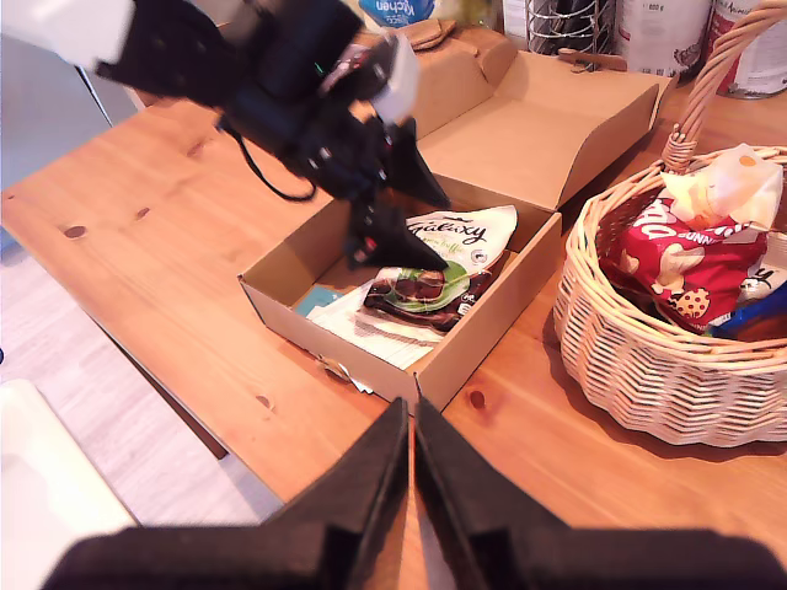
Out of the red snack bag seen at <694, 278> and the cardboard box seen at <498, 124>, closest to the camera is the red snack bag.
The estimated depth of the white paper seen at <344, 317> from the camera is 50.3 centimeters.
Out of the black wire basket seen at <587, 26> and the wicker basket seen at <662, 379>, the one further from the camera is the black wire basket.
